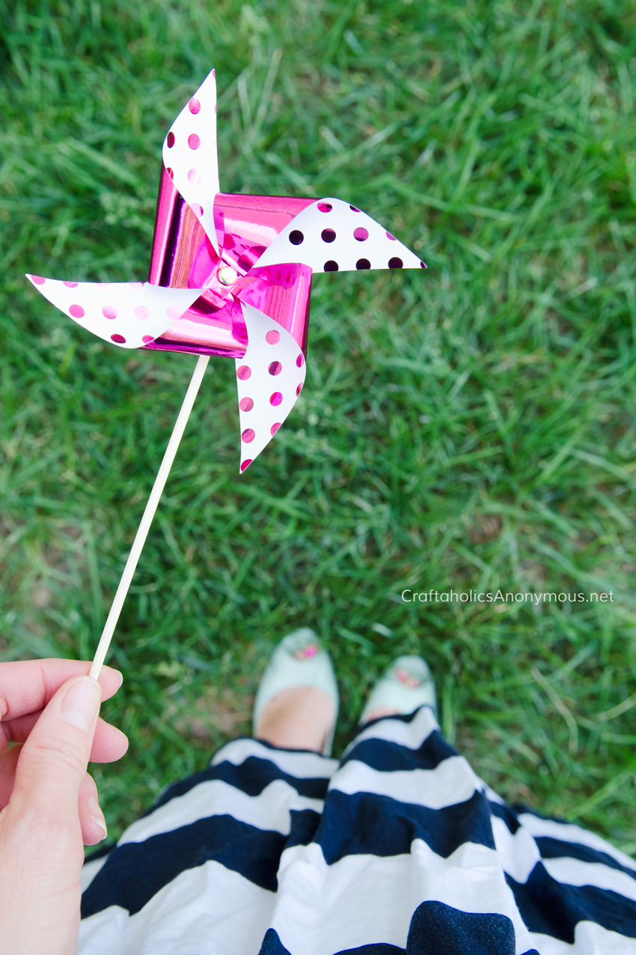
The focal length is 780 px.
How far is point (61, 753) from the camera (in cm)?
49.7
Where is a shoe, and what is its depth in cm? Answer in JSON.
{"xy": [298, 672], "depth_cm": 84.0}
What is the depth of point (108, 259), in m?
0.851
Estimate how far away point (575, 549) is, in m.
0.875
